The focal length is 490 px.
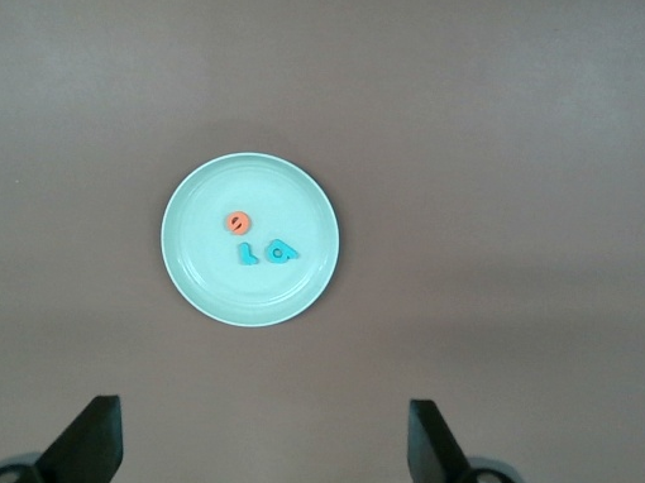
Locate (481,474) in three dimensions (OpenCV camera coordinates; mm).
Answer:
(35, 51, 109)

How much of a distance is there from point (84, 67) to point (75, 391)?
1.282 feet

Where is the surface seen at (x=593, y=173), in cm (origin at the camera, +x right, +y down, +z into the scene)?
(30.6, -7.7, 56.2)

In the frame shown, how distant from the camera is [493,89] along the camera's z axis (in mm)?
542

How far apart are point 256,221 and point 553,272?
351 millimetres

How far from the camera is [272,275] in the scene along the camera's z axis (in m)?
0.568

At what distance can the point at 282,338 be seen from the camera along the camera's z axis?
1.935 feet

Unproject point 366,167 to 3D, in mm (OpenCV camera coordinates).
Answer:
(49, -84, 555)

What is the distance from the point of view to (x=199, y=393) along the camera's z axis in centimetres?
60.2

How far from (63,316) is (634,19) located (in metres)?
0.731

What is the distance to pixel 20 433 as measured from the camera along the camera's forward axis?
0.609 m

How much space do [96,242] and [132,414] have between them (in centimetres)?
22.2

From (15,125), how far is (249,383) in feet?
1.336

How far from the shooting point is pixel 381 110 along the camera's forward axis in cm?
54.4

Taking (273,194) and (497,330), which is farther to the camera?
(497,330)

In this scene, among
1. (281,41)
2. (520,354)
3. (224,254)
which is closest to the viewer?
(281,41)

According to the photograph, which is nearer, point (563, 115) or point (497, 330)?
point (563, 115)

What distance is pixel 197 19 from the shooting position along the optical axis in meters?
0.521

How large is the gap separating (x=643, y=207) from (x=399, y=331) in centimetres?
31.2

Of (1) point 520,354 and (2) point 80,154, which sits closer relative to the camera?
(2) point 80,154

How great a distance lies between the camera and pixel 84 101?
534mm

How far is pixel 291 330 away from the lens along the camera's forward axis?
58.8cm

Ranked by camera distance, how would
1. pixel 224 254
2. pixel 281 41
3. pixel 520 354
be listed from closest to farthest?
pixel 281 41
pixel 224 254
pixel 520 354
